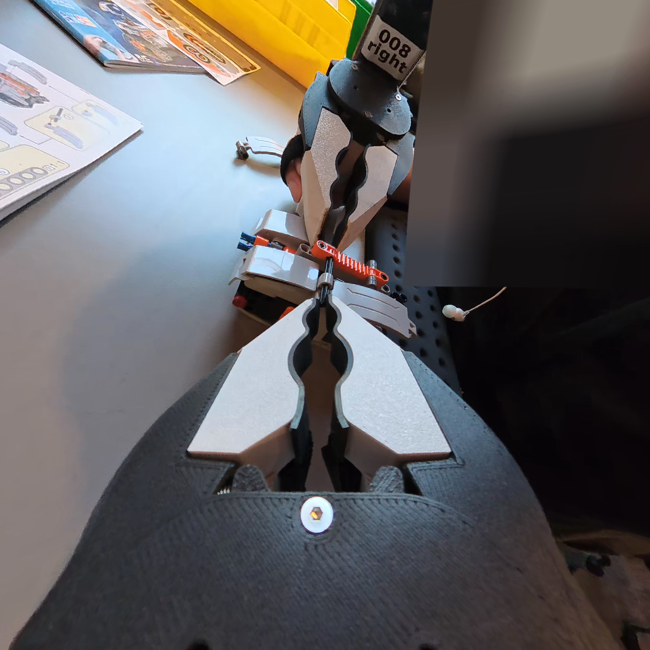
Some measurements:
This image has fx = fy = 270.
From where the picture was taken, the grey table located at <140, 281> is about 0.168 m away.
From where the picture was taken, the black axle located at <327, 270> is about 0.163 m away.
From where the picture was taken, the orange toothed rack located at <349, 264> is about 0.178 m away.
